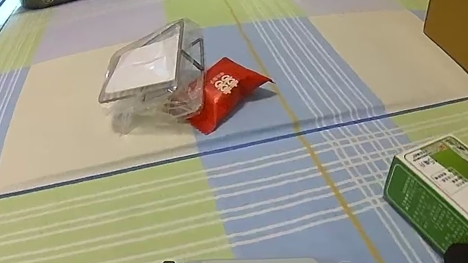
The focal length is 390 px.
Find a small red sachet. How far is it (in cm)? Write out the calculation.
Location: (227, 82)
Endpoints: (205, 72), (235, 106)
Span in the image = √((235 − 205)² + (106 − 72)²) = 45 px
Real span ≈ 3.3 cm
Distance from the camera = focal length × real span / span in the image = 390 × 3.3 / 45 = 28.6 cm
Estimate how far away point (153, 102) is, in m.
0.247
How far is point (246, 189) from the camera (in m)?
0.230
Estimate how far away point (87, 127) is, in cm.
26.4
